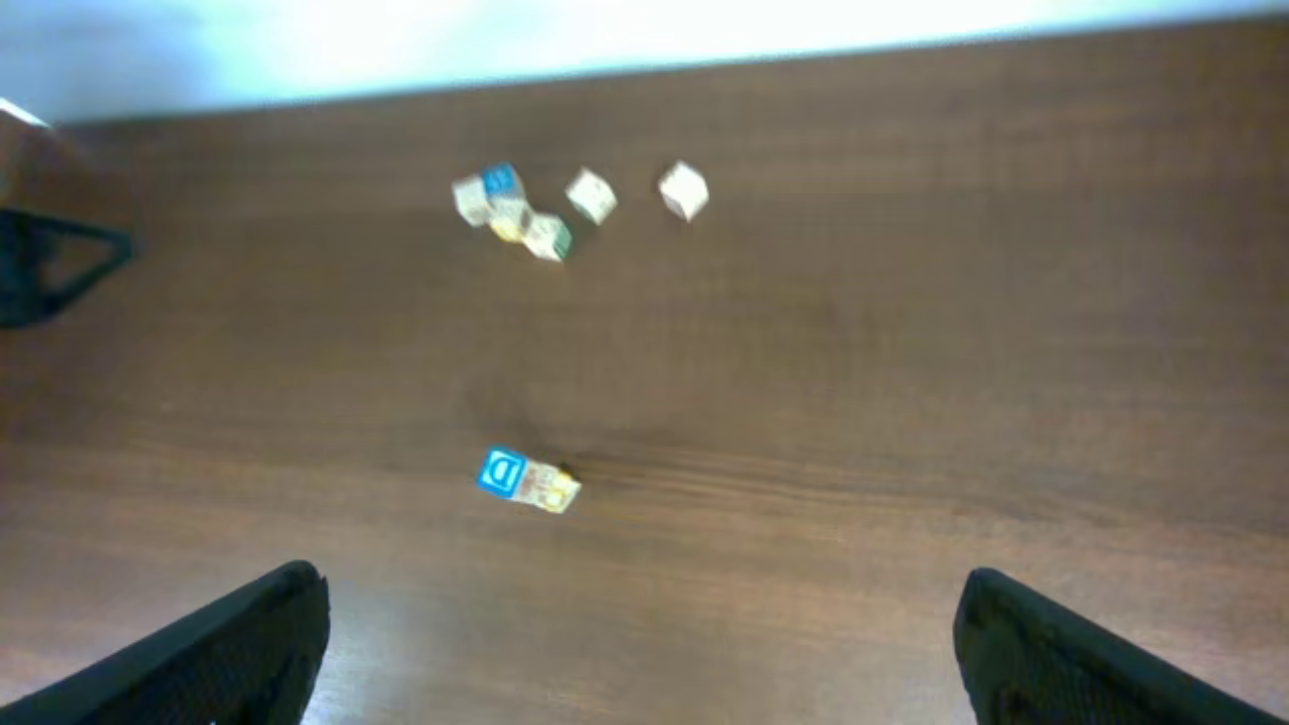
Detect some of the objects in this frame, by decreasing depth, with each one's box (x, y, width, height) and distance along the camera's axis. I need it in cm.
1. white toy block: [453, 175, 38, 53], 63.3 cm
2. white toy block: [479, 163, 47, 34], 62.9 cm
3. white toy block: [489, 197, 45, 47], 61.4 cm
4. white toy block: [566, 167, 50, 59], 60.1 cm
5. white toy block: [524, 213, 48, 49], 59.7 cm
6. white toy block: [659, 161, 50, 61], 57.7 cm

